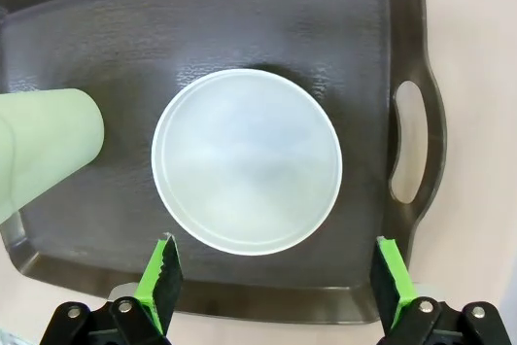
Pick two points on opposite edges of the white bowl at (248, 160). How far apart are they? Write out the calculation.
True size ≈ 11.5 cm
Edge pixels: (178, 93), (315, 231)
Size in pixels = √((315 - 178)² + (231 - 93)²) = 194 px
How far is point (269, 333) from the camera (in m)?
0.302
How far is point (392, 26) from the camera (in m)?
0.222
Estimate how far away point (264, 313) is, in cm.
26.6
